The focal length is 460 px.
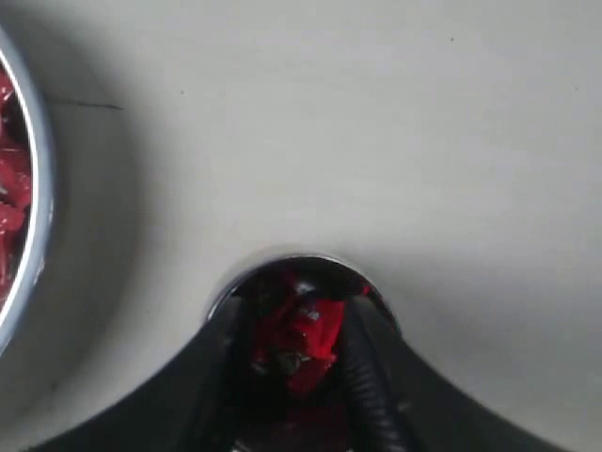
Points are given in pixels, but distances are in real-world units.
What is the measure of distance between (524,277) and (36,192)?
22.9 centimetres

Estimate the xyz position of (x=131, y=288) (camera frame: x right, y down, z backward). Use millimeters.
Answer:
(-79, 39, -218)

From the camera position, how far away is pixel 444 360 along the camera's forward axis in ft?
0.756

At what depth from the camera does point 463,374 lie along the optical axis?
23.1 cm

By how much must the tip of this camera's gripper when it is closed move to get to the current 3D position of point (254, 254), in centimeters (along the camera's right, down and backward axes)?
(-2.1, -0.8, -10.5)

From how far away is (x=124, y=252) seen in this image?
0.219 meters

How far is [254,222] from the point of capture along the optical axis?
0.227 meters

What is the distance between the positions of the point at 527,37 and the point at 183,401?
0.857ft

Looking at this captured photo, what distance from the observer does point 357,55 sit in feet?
0.794

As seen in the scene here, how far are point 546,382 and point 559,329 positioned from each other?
28 millimetres

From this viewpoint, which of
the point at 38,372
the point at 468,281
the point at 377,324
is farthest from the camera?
the point at 468,281

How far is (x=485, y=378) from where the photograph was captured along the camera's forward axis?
0.761 feet

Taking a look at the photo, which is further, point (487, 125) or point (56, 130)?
point (487, 125)

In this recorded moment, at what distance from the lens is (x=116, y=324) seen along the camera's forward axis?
8.49 inches

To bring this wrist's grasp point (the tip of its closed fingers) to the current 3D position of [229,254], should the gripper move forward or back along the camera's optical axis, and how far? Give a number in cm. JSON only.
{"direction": "forward", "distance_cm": 10.4}

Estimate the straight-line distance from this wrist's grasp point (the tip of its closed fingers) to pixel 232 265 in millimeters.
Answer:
108

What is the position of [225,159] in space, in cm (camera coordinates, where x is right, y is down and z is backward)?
(-3.7, -2.3, -22.9)

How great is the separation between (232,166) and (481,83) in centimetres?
13.9

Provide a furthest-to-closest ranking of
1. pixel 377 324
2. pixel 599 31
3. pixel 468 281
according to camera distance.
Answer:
pixel 599 31 → pixel 468 281 → pixel 377 324

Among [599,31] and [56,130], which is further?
[599,31]

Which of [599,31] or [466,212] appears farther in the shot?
[599,31]

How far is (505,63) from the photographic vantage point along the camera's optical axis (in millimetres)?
251

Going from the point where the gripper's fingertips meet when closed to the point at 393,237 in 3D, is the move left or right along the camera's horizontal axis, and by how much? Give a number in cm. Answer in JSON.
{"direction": "right", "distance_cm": 4.8}

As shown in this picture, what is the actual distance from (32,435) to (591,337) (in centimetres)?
27.3

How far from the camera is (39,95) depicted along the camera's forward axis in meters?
0.187

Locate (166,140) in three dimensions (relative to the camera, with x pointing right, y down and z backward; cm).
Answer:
(-6.5, -3.2, -22.6)

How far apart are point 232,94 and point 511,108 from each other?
5.78 inches
